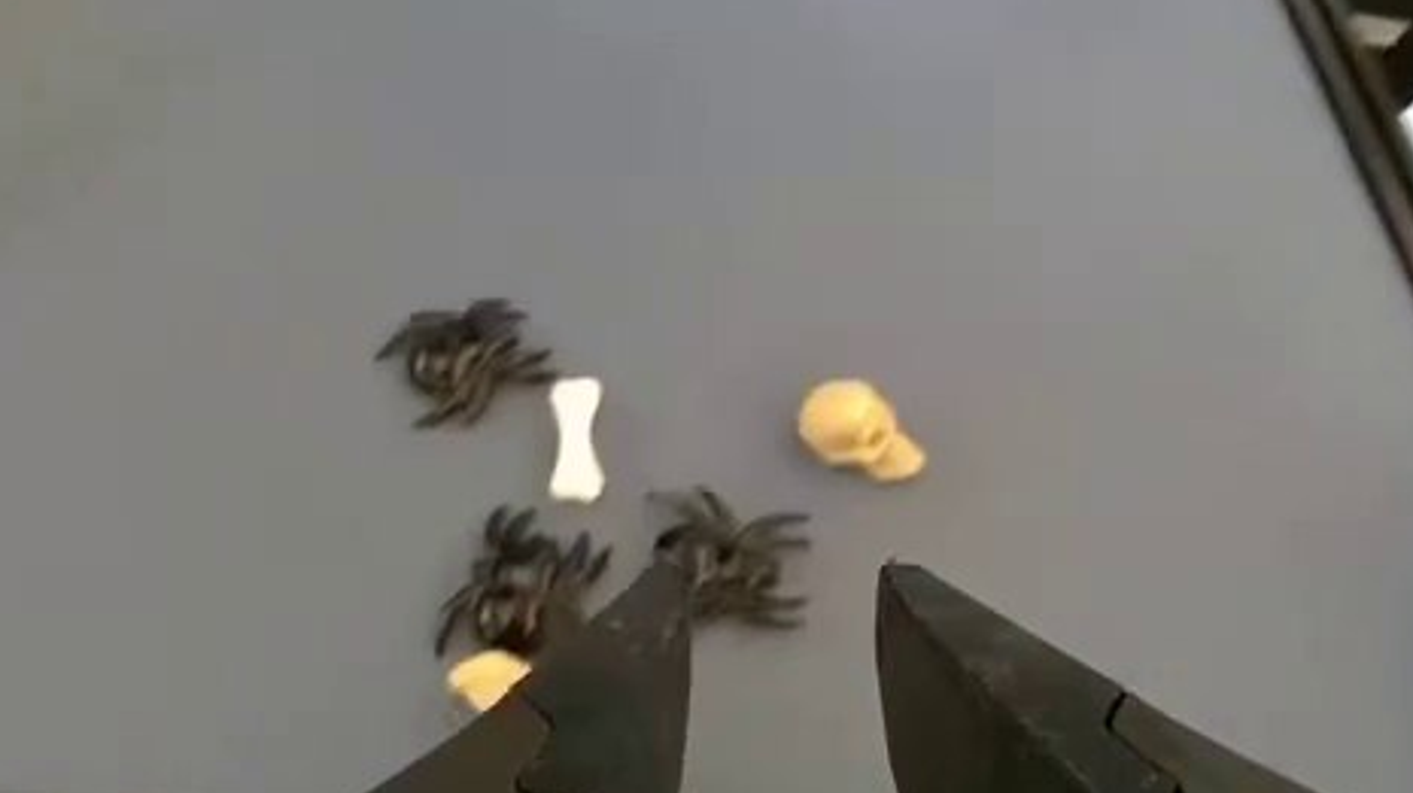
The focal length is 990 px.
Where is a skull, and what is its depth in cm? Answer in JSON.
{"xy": [858, 432], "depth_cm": 18.5}
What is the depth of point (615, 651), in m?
0.081
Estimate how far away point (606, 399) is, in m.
0.194
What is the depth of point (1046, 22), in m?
0.282
